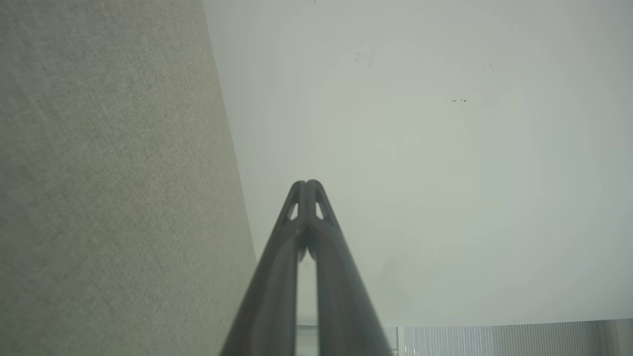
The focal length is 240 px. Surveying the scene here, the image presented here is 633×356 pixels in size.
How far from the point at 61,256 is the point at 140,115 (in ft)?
0.324

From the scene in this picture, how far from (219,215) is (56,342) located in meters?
0.186

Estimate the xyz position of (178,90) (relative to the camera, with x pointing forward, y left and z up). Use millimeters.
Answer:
(215, 122, 73)

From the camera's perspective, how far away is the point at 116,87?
15.1cm

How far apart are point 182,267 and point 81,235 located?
0.351ft

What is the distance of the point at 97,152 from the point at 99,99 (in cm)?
3.2

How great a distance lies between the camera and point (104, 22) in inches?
5.50

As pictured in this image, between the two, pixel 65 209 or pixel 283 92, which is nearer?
pixel 65 209

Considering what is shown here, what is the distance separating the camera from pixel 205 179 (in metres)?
0.266

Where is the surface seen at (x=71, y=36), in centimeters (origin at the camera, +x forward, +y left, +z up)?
(12.1, 12.9, 7.2)

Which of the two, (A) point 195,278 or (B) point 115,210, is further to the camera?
(A) point 195,278

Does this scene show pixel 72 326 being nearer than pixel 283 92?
Yes

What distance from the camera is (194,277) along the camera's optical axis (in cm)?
24.2

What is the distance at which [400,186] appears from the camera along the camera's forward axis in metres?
0.649

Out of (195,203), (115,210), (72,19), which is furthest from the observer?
(195,203)

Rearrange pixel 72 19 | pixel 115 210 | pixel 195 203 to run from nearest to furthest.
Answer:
1. pixel 72 19
2. pixel 115 210
3. pixel 195 203

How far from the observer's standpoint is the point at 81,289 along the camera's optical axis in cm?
13.2

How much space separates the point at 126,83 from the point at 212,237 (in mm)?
183

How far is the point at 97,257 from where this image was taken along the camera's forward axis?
141 mm

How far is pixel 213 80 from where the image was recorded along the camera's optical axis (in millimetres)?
284

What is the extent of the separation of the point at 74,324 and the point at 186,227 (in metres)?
0.107

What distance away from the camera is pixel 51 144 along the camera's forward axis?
11.4 cm

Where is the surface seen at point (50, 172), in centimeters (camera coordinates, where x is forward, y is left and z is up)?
(11.5, 13.2, 0.0)
